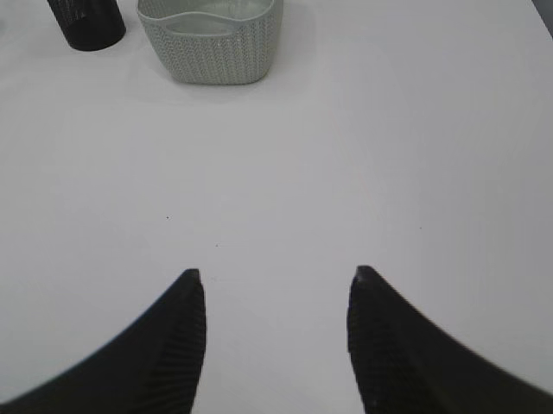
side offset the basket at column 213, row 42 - left: 6 centimetres
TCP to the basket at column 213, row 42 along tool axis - 38 centimetres
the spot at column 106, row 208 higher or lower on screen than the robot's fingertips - higher
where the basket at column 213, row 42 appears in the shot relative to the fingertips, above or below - above
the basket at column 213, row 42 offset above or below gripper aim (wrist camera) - up: 3 centimetres
